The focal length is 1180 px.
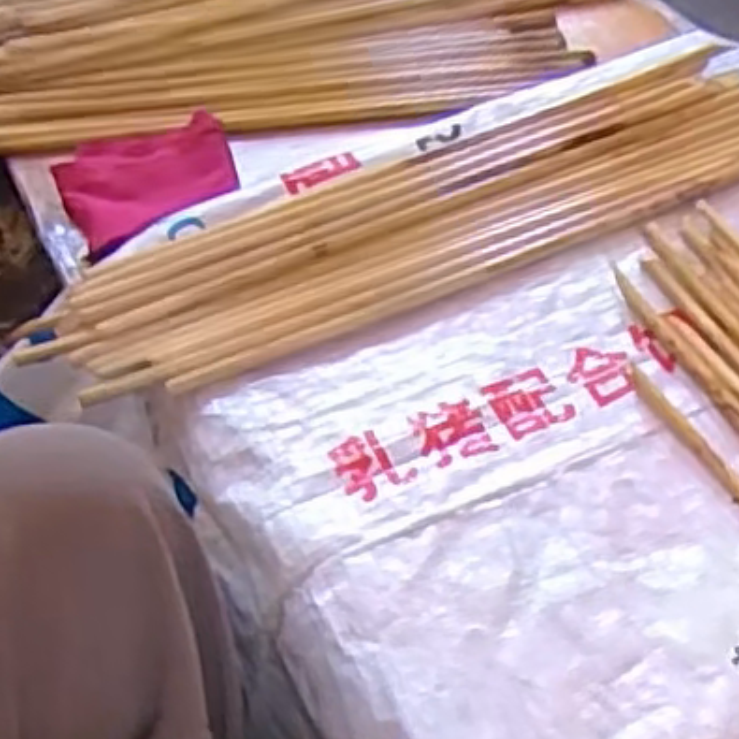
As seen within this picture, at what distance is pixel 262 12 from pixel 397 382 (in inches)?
19.28

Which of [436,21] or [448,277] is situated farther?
[436,21]

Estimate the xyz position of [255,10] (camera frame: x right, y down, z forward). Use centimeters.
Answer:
(-9.6, -30.4, 101.2)

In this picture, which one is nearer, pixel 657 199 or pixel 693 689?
pixel 693 689

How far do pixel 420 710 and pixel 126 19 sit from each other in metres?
0.697

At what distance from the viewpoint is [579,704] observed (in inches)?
19.95

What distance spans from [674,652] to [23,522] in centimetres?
28.5

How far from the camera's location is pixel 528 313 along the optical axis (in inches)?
26.61

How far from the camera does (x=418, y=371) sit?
2.147 feet

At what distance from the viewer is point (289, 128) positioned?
0.918 meters

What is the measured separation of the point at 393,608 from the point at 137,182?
443mm

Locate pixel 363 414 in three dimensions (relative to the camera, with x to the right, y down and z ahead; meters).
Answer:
(-0.003, 0.024, 0.637)

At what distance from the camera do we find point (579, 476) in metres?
0.589

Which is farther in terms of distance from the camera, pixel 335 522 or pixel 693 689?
pixel 335 522

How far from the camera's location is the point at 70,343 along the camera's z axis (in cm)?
69.5

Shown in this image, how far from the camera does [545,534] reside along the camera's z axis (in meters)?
0.570

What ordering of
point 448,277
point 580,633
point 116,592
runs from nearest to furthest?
1. point 116,592
2. point 580,633
3. point 448,277

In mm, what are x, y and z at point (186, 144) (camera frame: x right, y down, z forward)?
(-136, -168, 893)

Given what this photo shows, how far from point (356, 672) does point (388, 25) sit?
61.7cm

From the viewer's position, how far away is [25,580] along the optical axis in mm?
466

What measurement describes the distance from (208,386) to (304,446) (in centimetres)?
7.1

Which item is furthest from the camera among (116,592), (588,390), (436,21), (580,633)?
(436,21)

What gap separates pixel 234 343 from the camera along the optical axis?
0.675 metres
